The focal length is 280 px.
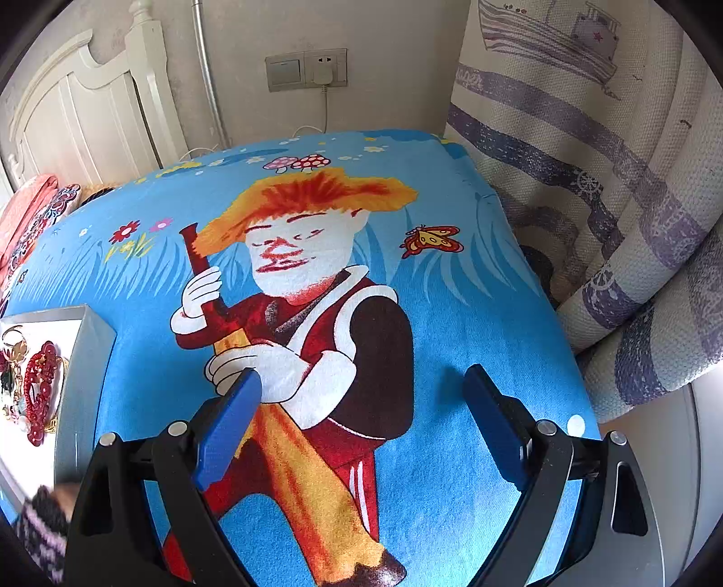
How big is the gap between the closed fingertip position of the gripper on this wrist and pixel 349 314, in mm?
31

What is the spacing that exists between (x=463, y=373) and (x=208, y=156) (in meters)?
0.362

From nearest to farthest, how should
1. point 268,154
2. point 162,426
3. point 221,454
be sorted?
point 221,454
point 162,426
point 268,154

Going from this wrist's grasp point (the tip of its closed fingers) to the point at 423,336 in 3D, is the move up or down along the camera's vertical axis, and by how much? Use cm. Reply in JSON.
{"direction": "up", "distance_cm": 1.8}

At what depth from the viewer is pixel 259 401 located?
10.9 centimetres

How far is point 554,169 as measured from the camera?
8.21 inches

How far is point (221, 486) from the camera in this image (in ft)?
0.289

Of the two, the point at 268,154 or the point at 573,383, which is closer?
the point at 573,383

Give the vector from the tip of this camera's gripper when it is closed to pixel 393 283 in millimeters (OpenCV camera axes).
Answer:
(15, -45, 23)

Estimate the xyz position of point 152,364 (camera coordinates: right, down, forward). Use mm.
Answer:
(-119, 37, 121)

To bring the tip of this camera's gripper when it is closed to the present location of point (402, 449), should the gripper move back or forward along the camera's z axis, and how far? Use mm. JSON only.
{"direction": "back", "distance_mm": 28}

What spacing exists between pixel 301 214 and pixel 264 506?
7.09 inches

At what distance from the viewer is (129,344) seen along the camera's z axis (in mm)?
128

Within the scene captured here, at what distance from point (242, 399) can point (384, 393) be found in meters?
0.059

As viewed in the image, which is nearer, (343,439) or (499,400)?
(499,400)

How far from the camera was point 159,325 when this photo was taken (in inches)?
5.37

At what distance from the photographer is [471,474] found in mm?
92

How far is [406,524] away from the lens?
81mm

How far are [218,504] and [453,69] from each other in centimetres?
65.8

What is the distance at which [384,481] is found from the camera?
0.306 feet

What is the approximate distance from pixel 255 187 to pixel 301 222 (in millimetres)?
76

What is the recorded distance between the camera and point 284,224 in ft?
0.607

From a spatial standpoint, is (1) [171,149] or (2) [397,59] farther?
(1) [171,149]

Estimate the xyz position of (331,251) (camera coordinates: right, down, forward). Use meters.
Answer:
(-0.019, -0.028, 0.167)

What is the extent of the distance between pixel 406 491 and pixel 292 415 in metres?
0.058

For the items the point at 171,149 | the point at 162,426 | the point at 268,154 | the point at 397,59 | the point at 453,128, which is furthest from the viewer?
the point at 171,149

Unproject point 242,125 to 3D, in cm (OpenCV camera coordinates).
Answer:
(-28.5, -40.7, 51.8)
